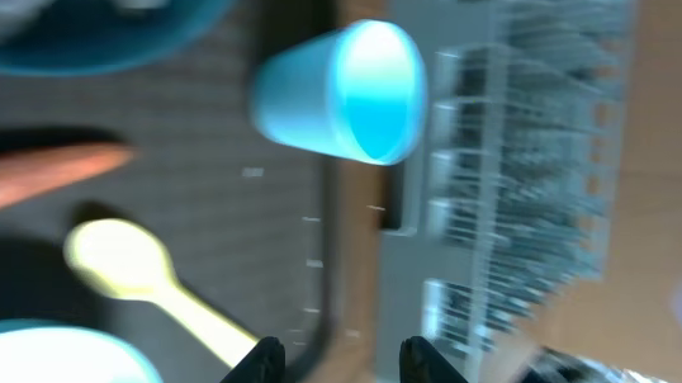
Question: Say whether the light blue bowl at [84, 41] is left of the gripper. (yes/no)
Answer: yes

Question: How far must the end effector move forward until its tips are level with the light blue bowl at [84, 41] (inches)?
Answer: Roughly 4.4 inches.

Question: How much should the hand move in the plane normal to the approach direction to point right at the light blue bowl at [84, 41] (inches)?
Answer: Left by 4.1 inches, up by 2.4 inches.

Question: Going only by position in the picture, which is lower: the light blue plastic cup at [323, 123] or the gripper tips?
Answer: The gripper tips.

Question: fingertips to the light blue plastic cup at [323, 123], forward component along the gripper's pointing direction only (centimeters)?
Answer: 14.2 centimeters.

